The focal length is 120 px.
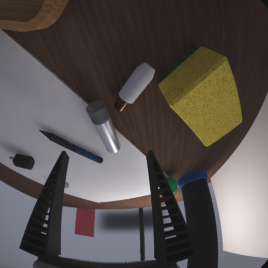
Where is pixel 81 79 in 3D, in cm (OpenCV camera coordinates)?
(-4.5, -4.9, 9.3)

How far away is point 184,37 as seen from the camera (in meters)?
0.073

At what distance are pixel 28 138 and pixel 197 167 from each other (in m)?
0.355

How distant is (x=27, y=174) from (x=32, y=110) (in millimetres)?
273

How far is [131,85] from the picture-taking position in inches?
3.56

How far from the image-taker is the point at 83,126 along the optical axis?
0.133 m

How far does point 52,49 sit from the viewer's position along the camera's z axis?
66mm

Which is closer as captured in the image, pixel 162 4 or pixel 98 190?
pixel 162 4

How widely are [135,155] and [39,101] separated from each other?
0.496 ft

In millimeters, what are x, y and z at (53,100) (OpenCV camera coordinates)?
(-79, -34, 101)

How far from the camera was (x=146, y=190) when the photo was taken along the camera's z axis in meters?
0.356

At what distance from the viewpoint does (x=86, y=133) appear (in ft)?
0.465

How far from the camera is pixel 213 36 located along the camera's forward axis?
0.226ft

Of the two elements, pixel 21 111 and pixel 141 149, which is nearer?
pixel 21 111

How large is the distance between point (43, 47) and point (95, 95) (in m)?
0.068

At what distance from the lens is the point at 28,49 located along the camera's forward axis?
0.058 meters

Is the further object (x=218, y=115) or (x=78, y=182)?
(x=78, y=182)
